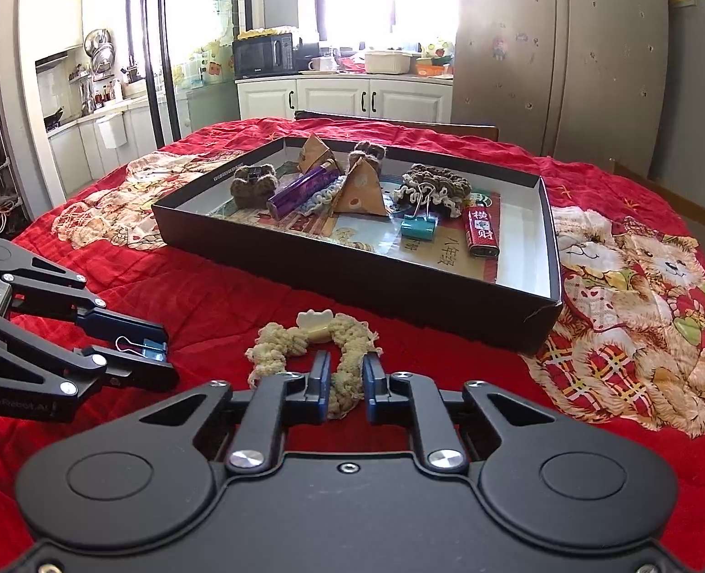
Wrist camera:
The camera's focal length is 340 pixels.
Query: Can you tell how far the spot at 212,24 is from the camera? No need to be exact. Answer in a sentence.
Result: The range from the camera to the spot at 212,24 is 1599 mm.
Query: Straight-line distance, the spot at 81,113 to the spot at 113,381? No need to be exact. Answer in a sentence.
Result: The spot at 81,113 and the spot at 113,381 sit about 4236 mm from each other.
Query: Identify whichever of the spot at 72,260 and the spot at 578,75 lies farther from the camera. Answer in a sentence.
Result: Between the spot at 578,75 and the spot at 72,260, the one that lies farther from the camera is the spot at 578,75.
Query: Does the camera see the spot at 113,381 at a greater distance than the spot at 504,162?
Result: nope
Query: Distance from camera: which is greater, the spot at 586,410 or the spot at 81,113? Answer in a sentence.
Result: Of the spot at 586,410 and the spot at 81,113, the one sitting further away is the spot at 81,113.
